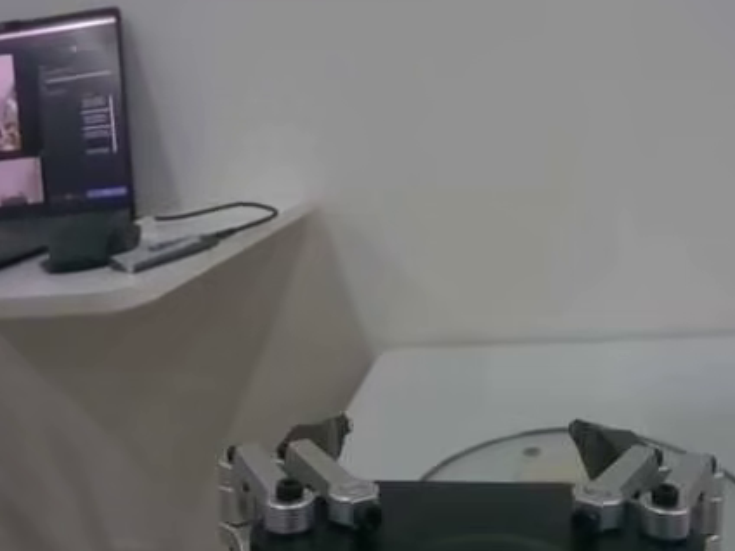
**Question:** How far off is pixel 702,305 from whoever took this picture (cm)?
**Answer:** 62.1

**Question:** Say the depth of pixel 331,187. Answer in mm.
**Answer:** 724

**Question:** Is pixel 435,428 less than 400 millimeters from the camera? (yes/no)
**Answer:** No.

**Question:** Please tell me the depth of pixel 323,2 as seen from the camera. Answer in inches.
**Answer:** 26.4

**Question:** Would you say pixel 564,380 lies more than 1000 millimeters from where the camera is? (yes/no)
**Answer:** No.

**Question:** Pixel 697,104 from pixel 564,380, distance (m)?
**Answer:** 0.330

